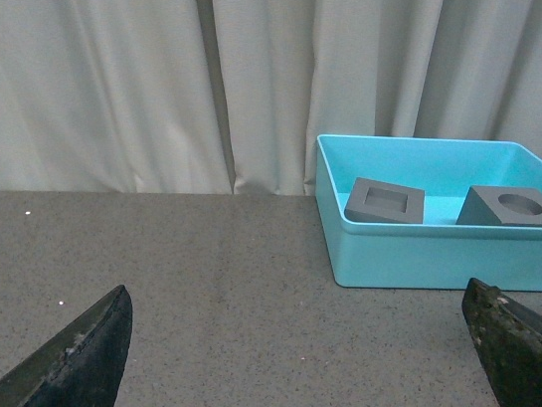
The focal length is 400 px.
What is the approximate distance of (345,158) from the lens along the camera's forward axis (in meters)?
0.638

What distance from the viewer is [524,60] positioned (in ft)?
2.015

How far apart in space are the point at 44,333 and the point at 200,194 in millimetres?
323

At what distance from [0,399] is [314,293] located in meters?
0.432

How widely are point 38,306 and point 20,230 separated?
0.561 ft

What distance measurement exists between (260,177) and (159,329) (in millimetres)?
302

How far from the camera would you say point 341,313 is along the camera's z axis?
0.447 metres

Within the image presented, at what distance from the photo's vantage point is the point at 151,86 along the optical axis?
0.569m

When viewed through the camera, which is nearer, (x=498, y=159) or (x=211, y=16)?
(x=211, y=16)

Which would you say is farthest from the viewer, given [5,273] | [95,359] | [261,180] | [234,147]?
[261,180]

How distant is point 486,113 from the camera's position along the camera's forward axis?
0.655 meters

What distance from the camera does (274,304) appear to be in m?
0.455

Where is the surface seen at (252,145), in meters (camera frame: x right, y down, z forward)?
(-0.029, -0.086, 0.599)

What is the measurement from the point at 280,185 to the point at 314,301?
0.830 feet

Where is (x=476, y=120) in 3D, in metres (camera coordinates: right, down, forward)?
(0.328, -0.131, 0.649)

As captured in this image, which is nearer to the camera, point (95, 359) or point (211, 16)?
point (95, 359)

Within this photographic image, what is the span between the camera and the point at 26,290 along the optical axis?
45.1 cm

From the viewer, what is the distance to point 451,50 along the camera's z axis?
1.939ft

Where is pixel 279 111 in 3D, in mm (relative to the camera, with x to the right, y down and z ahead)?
(13, -137, 605)

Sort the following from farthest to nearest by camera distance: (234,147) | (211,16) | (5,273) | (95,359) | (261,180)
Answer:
(261,180), (234,147), (211,16), (5,273), (95,359)

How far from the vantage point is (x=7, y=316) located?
1.360 feet

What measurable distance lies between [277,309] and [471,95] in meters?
0.438

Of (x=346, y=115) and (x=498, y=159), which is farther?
(x=498, y=159)
